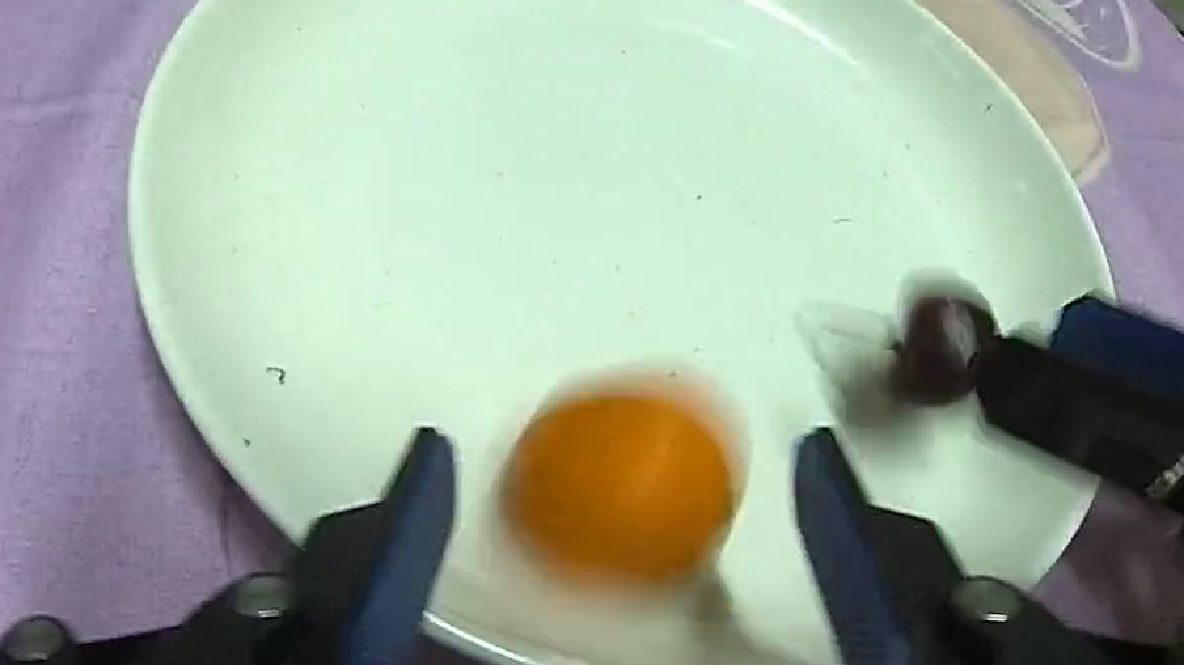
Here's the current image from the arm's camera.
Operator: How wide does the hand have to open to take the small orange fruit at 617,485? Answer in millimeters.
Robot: 42 millimeters.
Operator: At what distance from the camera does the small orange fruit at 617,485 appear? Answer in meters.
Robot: 0.130 meters.
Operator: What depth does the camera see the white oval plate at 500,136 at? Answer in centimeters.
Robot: 21.6 centimeters.
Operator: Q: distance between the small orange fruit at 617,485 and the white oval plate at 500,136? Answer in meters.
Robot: 0.115 meters.
